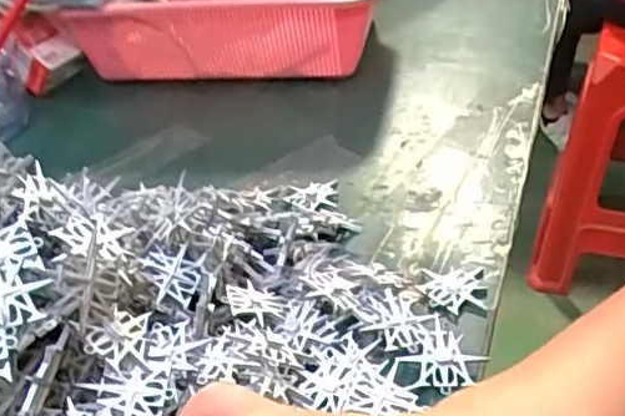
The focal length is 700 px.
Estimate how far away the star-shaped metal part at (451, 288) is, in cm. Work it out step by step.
Opposite edges: (416, 288), (486, 288)
True size ≈ 3.8 cm
Size in pixels = 486 − 416 = 70 px
Distance = focal length × true size / size in pixels = 700 × 3.8 / 70 = 38.0 cm
